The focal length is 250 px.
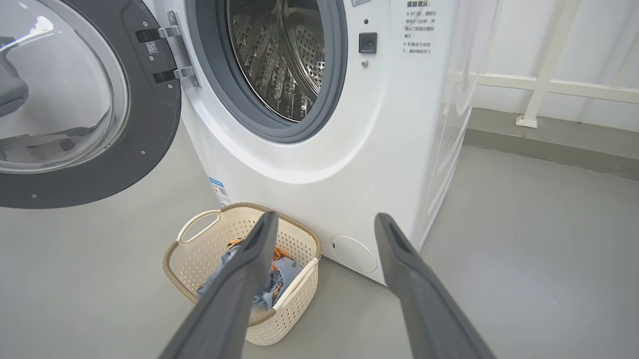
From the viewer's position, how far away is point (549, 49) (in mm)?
750

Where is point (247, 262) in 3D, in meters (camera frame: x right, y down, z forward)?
(-0.022, 0.026, 0.075)

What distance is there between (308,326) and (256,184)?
311 mm

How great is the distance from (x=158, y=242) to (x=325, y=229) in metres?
0.493

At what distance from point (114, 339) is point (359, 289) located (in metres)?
0.495

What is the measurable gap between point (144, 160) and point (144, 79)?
16.6 cm

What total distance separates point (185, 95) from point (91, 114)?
0.170 m

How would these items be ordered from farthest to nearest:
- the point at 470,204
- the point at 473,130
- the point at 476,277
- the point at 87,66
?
1. the point at 473,130
2. the point at 470,204
3. the point at 476,277
4. the point at 87,66

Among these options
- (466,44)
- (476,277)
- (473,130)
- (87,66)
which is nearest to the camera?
(466,44)

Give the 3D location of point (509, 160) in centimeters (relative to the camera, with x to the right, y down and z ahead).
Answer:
(64.7, -6.2, 81.6)

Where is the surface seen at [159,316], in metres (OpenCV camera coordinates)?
(-0.329, 0.285, 0.488)

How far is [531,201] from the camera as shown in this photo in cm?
65.1

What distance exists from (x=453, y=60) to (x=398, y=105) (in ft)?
0.220

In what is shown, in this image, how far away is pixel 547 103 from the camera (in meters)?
0.867

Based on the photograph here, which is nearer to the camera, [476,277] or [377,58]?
[377,58]

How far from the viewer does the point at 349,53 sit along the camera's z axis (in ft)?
0.977

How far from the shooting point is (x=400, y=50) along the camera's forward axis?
24.6 centimetres

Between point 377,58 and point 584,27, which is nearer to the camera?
point 377,58

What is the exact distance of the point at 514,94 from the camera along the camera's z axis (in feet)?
2.937

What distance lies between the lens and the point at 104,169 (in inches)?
18.46

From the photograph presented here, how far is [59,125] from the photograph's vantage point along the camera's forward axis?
41.9 cm

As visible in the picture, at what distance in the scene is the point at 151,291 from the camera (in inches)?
21.22

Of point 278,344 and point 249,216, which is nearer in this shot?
point 278,344
